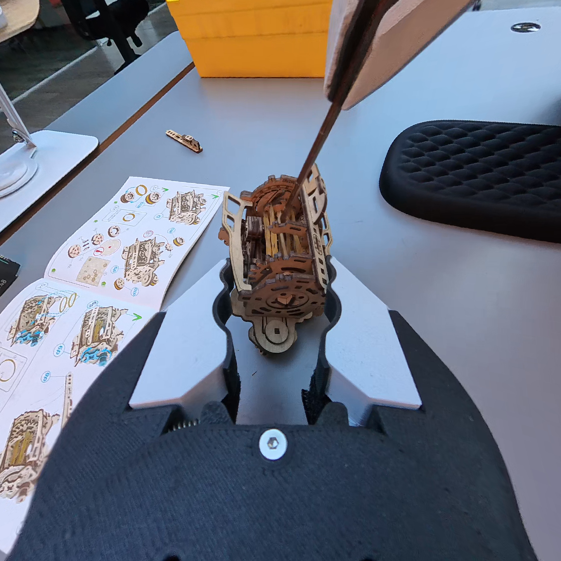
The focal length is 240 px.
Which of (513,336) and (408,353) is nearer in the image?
(408,353)

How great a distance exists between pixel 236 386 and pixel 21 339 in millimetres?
191

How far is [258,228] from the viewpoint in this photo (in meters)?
0.15

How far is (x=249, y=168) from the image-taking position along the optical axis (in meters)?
0.28

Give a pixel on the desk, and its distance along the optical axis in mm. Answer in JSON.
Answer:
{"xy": [273, 106], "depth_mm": 335}

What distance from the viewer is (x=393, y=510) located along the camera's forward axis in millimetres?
41

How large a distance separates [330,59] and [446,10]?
0.04 m

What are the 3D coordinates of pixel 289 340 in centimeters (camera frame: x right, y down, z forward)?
(0.5, 3.7, 14.5)

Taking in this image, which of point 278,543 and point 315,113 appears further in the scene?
point 315,113

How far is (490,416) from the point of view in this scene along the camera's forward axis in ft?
0.44

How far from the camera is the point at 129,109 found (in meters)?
0.40

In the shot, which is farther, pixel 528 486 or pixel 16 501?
pixel 16 501

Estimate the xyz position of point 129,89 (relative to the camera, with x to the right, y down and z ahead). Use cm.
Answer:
(-28.0, -35.4, 43.7)

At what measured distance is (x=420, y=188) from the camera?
19.9 cm

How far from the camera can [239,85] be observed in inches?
15.04

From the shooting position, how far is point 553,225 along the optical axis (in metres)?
0.17

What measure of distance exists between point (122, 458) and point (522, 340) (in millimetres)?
214

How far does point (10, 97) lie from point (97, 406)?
4.75 meters
